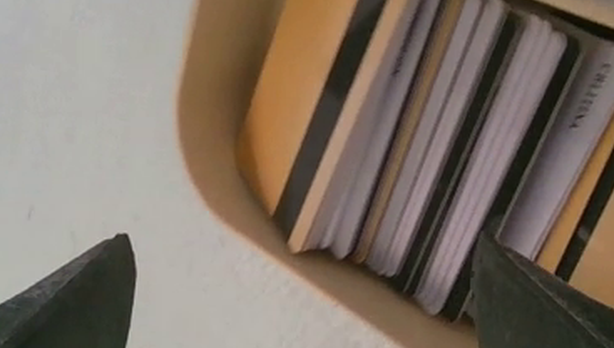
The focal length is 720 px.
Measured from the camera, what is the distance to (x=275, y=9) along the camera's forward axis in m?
0.238

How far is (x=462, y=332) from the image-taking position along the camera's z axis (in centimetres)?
20.4

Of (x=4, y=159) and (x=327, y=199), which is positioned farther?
(x=4, y=159)

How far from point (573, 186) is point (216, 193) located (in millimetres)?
112

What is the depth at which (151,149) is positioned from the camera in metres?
0.317

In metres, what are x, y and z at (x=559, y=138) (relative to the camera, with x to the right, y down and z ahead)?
(0.064, -0.009, 0.183)

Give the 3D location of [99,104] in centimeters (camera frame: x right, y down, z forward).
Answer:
(-9.7, -3.2, 33.6)

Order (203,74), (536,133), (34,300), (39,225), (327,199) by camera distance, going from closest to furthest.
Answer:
1. (34,300)
2. (536,133)
3. (327,199)
4. (203,74)
5. (39,225)

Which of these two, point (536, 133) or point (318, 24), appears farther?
point (318, 24)

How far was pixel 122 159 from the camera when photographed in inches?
13.03

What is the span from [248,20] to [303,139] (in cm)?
4.8

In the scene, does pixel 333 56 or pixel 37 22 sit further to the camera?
pixel 37 22

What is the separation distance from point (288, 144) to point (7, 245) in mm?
255

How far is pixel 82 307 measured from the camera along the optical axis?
114mm

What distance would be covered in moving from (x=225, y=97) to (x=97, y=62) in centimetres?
11.4

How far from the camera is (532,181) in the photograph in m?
0.188

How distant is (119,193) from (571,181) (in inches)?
8.53

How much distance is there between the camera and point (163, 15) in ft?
0.981

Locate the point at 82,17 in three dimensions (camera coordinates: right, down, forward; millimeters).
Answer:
(-104, -72, 333)

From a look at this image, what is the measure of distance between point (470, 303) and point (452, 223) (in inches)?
1.07

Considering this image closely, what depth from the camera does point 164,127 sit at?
30.9 centimetres

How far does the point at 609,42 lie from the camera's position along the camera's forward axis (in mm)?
173

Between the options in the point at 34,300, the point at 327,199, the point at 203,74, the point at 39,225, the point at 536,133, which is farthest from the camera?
the point at 39,225
